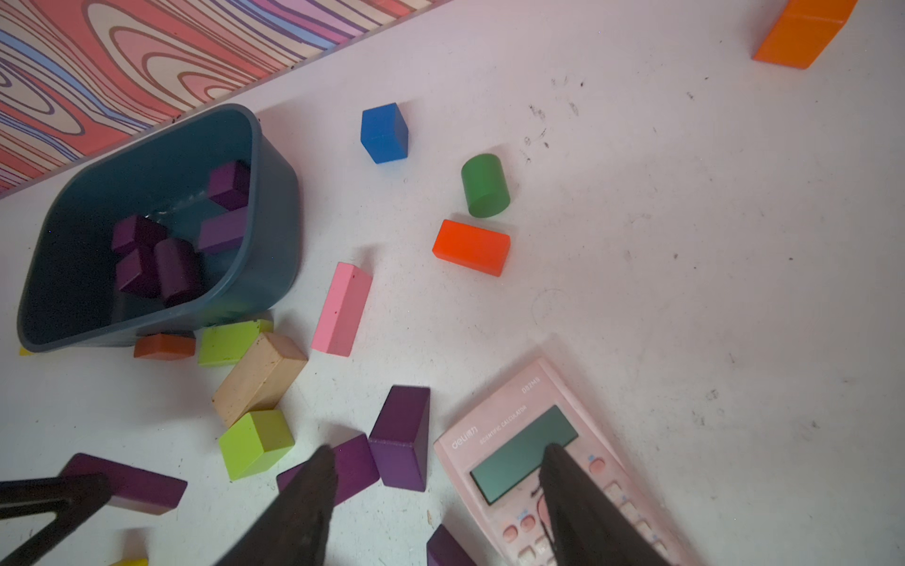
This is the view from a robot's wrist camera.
Which direction, left or right, in the image should the pink calculator at (491,446) be carried to place it onto the pink bar at (347,295)?
left

If you walked around to the far side and faced the camera, would the pink calculator at (491,446) be on your left or right relative to the pink bar at (347,295)?
left

If a banner gradually covered the image from the bottom up, which of the pink bar at (347,295) or the pink calculator at (491,446) would be hidden first?
the pink calculator

If the image is revealed gradually from the bottom up, which of the pink bar at (347,295) or the pink calculator at (491,446) appears first?
the pink calculator

